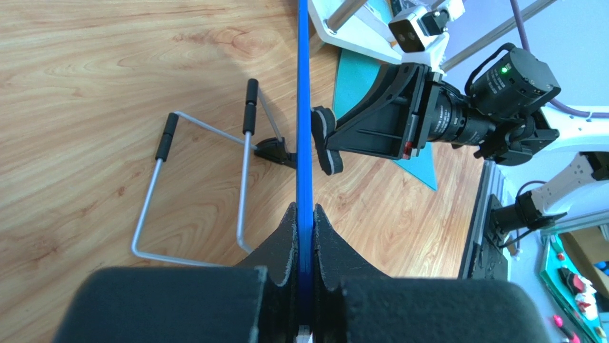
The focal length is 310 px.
What's the depth to the eraser at x=323, y=139, in centimetres?
=> Around 31.6 cm.
Tell me the distance from the viewpoint to the spot at pixel x=558, y=175. In centimetres, please.
=> Around 61.4 cm.
Which of the spot at pixel x=350, y=105 and the spot at pixel x=476, y=191 is at the front, depth-wise?
=> The spot at pixel x=350, y=105.
Is the spot at pixel x=254, y=40 set back farther from the camera than the spot at pixel x=211, y=75? Reply YES or NO.
=> YES.
From the camera's point of view, is the spot at pixel x=52, y=302 more than 30 cm away? Reply YES or NO.
=> NO.
